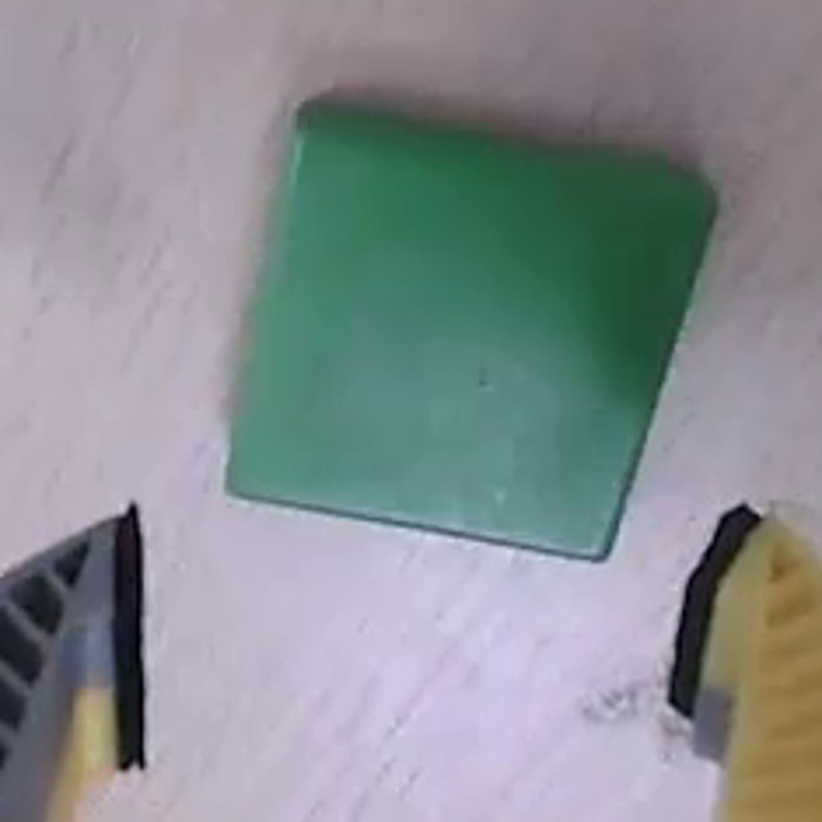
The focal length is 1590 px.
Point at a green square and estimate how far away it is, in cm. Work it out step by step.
Position in the image: (470, 299)
Opposite edges: (255, 294), (665, 365)
Span in pixels = sqrt((665 - 255)^2 + (365 - 294)^2) = 416 px
Physical span: about 3.6 cm
Distance = focal length * physical span / span in pixels = 1590 * 3.6 / 416 = 13.8 cm
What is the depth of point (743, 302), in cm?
13.6
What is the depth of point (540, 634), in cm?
15.2
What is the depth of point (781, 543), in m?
0.125
